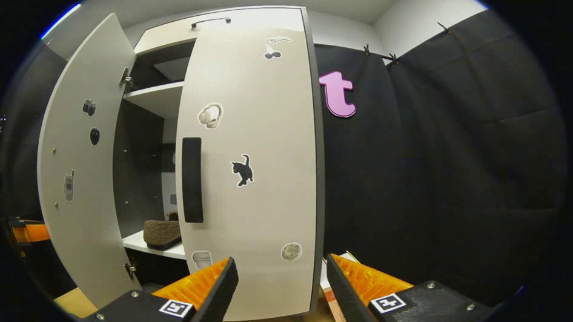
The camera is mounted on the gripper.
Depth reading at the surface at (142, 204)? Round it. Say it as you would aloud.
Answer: forty-nine centimetres
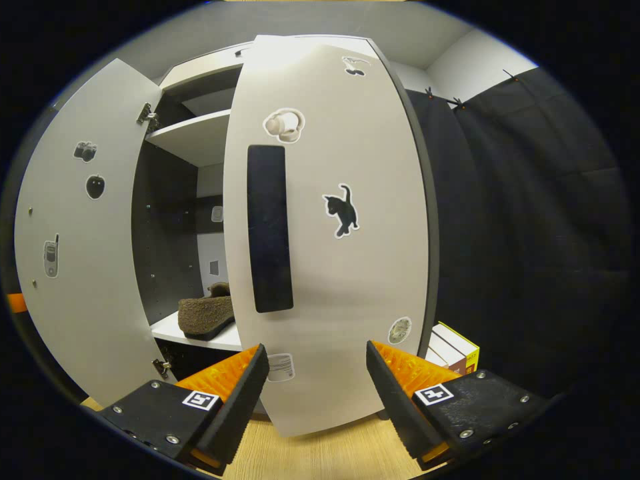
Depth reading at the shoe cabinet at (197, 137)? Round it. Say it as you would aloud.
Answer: thirty-seven centimetres
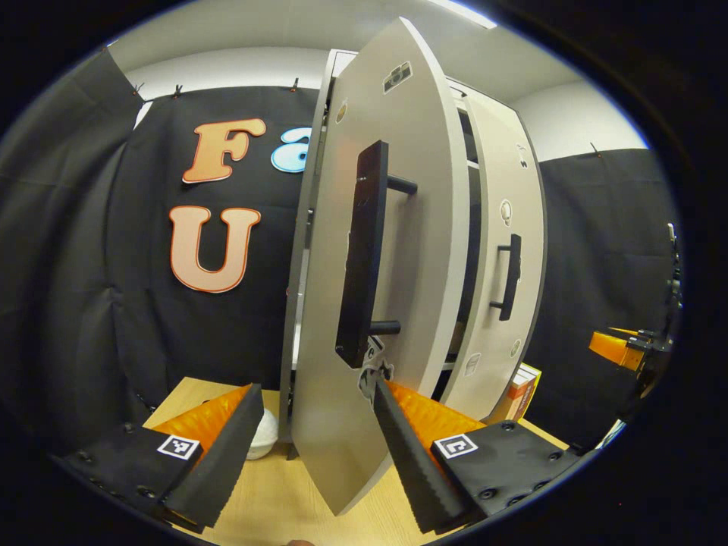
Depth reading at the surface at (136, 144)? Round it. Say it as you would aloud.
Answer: forty-seven centimetres
